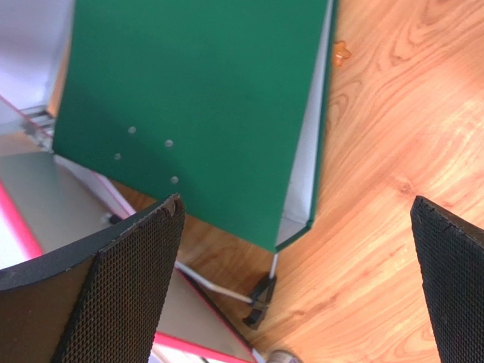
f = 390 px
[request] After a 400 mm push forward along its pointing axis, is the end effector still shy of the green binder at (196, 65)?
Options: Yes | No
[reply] No
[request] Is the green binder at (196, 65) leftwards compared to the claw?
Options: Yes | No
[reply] Yes
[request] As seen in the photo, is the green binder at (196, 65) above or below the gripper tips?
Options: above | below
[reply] above
